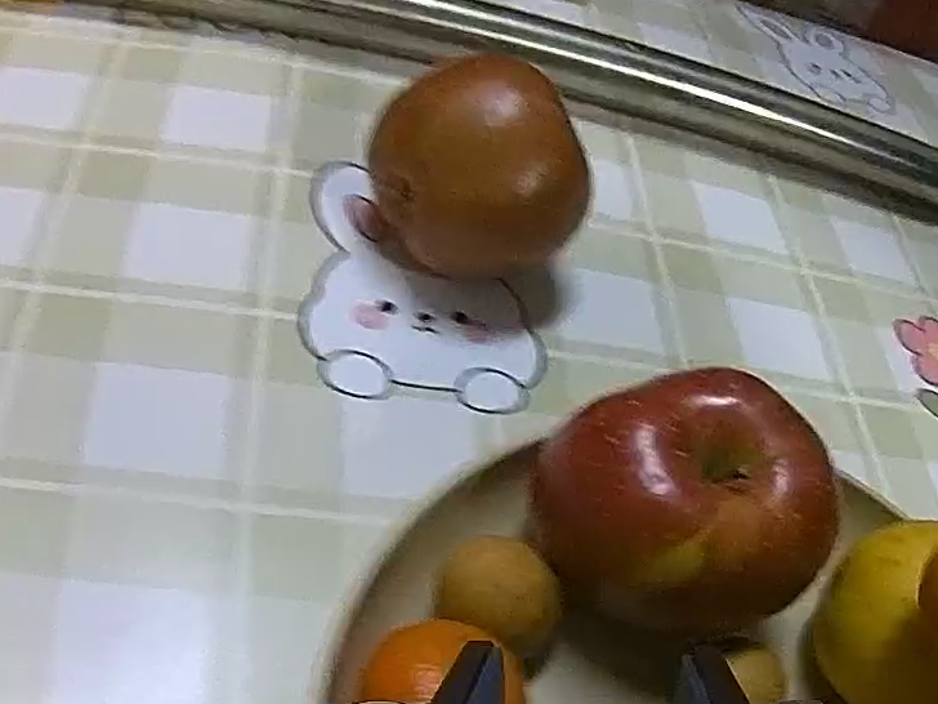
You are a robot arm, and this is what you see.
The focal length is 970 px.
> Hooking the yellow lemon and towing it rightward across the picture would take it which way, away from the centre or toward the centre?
away from the centre
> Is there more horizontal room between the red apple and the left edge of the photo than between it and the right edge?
yes
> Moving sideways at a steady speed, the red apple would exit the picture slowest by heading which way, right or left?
left
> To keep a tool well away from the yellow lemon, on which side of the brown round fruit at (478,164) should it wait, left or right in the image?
left
